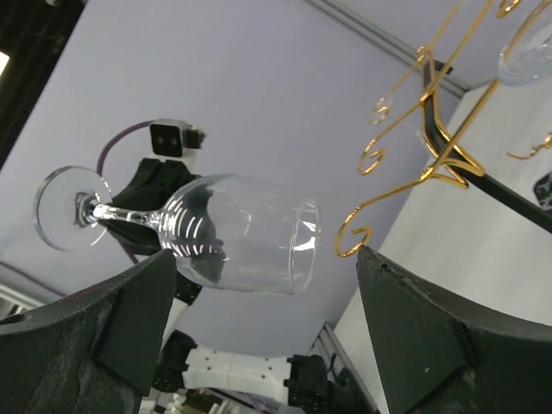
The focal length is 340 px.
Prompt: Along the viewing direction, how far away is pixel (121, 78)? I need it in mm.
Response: ~827 mm

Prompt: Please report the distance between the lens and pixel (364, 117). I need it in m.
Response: ~0.89 m

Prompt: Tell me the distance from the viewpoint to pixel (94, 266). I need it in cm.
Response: ~87 cm

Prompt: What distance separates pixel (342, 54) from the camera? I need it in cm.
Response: ~87 cm

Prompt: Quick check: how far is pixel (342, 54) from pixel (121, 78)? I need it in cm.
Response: ~56 cm

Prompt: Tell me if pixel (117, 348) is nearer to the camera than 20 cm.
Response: yep

